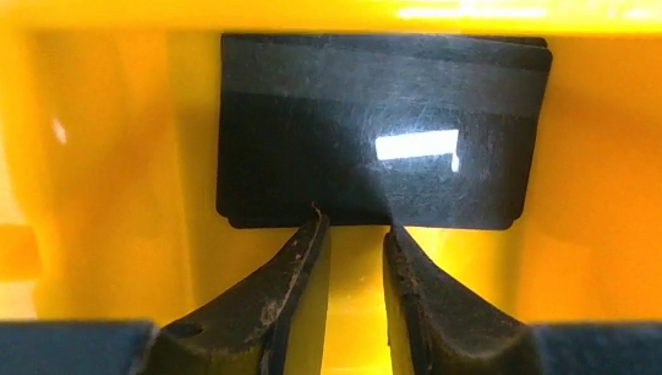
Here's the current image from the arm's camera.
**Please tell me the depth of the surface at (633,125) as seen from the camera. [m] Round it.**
0.11 m

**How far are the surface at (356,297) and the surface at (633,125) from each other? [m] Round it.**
0.09 m

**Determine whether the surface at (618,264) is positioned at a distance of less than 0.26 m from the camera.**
yep

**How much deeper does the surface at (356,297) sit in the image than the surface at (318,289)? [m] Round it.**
0.03 m

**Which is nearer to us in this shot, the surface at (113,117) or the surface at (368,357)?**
the surface at (113,117)

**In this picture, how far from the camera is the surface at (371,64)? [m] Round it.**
0.13 m

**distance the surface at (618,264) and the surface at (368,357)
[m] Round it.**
0.08 m

